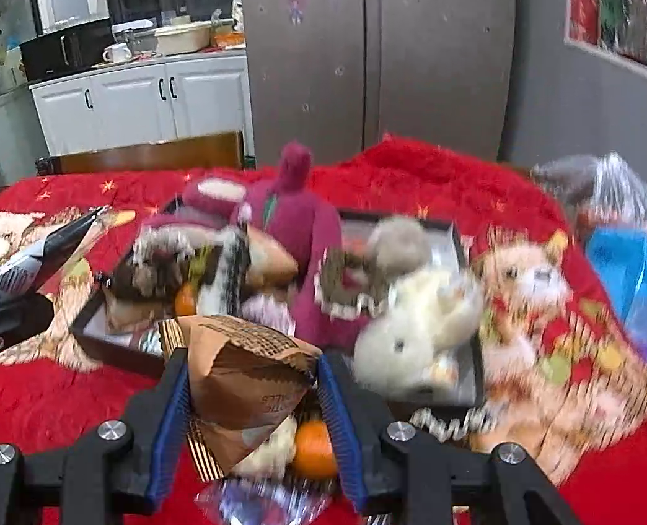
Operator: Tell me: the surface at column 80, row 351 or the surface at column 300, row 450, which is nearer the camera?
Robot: The surface at column 300, row 450.
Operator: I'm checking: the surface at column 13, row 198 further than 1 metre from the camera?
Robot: No.
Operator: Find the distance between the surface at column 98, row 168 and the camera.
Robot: 0.641 metres.
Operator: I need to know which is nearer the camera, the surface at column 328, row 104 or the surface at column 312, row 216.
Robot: The surface at column 312, row 216.
